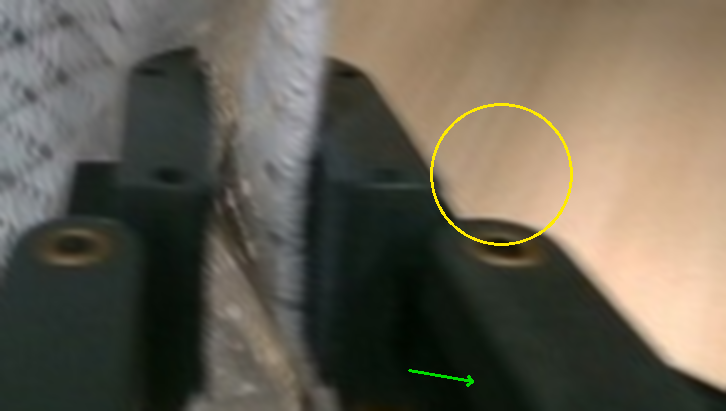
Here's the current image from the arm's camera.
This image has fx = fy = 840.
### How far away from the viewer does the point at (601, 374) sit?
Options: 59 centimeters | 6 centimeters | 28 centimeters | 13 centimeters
6 centimeters

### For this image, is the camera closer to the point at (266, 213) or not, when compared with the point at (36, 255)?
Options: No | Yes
No

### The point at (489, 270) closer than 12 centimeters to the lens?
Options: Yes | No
Yes

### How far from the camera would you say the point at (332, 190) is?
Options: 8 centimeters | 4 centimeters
8 centimeters

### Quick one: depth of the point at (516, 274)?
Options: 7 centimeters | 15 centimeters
7 centimeters

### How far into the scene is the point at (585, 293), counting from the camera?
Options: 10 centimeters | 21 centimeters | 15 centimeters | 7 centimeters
7 centimeters

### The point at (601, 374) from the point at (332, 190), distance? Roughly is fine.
3 centimeters

